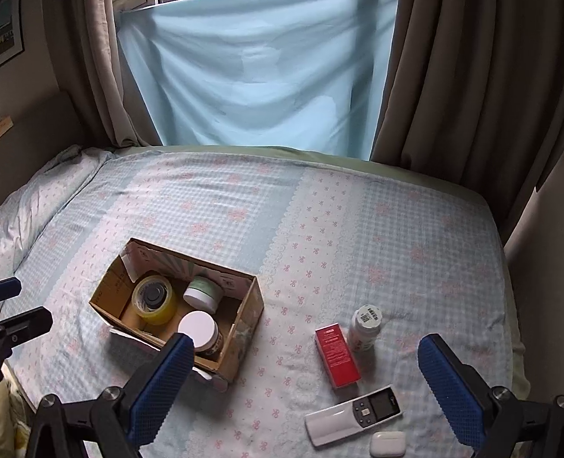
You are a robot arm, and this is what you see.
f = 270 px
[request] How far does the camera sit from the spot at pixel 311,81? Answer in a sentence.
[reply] In camera coordinates, the spot at pixel 311,81 has a depth of 86.1 centimeters.
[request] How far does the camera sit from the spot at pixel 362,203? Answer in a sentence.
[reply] In camera coordinates, the spot at pixel 362,203 has a depth of 64.3 centimeters.
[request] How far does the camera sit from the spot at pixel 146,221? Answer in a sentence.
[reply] In camera coordinates, the spot at pixel 146,221 has a depth of 67.9 centimeters.
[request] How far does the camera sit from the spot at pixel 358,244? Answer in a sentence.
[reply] In camera coordinates, the spot at pixel 358,244 has a depth of 55.6 centimeters.
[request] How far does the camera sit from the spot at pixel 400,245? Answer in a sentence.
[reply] In camera coordinates, the spot at pixel 400,245 has a depth of 54.1 centimeters.
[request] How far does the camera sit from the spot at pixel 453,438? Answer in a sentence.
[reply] In camera coordinates, the spot at pixel 453,438 has a depth of 25.1 centimeters.
